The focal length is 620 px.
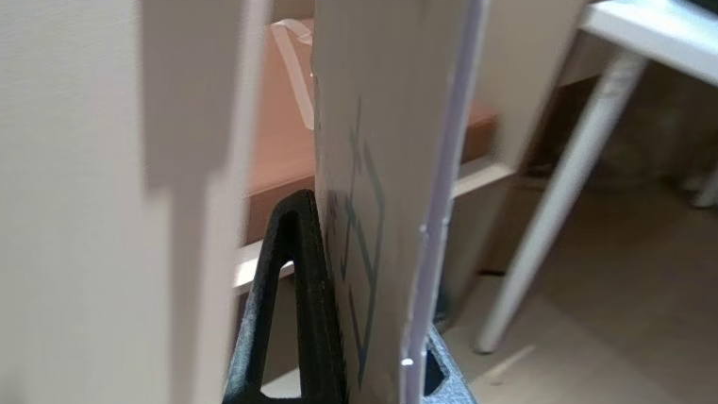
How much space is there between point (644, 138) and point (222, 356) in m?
1.492

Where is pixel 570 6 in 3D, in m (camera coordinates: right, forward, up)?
(0.297, 0.956, 0.280)

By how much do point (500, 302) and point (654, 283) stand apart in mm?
588

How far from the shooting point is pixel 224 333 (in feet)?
1.967

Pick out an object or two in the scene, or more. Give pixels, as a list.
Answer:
- card (396,125)

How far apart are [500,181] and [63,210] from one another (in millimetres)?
831

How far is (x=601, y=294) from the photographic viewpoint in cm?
154.4

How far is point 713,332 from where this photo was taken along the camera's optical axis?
59.67 inches

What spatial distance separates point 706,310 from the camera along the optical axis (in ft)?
5.155

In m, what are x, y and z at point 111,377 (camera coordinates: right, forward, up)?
(-0.219, 0.509, -0.154)

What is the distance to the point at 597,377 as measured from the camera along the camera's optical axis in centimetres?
133.4

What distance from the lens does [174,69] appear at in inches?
15.62

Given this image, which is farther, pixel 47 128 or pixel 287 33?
pixel 287 33

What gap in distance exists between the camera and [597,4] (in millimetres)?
942

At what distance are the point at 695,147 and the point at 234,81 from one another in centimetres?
178.5

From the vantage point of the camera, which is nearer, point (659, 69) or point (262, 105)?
point (262, 105)

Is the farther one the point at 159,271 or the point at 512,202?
the point at 512,202

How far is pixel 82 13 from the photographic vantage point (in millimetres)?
330
